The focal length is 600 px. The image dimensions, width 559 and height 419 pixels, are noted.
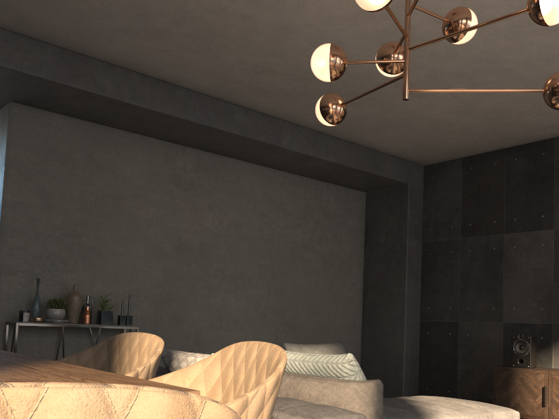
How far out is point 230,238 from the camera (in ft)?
22.3

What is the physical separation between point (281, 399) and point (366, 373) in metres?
5.85

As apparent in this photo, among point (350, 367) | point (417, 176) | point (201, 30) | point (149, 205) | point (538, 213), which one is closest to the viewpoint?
point (350, 367)

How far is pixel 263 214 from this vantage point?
7130 millimetres

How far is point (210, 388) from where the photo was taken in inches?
62.7

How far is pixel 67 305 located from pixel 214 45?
2613 millimetres

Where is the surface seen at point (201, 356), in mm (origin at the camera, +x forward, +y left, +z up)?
(2894, 385, -723)

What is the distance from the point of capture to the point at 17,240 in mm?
5351

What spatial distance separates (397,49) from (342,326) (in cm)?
493

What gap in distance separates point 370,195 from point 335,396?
20.3ft

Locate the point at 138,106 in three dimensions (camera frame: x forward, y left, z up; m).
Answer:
(5.46, 1.24, 0.90)

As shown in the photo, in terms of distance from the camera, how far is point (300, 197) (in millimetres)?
7541

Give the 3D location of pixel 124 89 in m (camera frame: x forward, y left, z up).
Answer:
(5.39, 1.34, 1.03)

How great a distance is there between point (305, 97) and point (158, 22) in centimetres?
172

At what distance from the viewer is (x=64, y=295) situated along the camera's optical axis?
18.1ft

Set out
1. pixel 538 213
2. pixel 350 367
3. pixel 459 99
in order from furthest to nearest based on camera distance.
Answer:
1. pixel 538 213
2. pixel 459 99
3. pixel 350 367

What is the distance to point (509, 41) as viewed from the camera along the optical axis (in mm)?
4619

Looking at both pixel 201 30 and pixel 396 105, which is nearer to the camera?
pixel 201 30

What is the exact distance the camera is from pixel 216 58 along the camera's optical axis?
5.15m

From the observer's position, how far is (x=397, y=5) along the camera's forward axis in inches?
166

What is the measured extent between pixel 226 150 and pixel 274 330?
2.16m

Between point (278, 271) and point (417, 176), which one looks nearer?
point (278, 271)

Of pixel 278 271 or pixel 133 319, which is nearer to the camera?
pixel 133 319
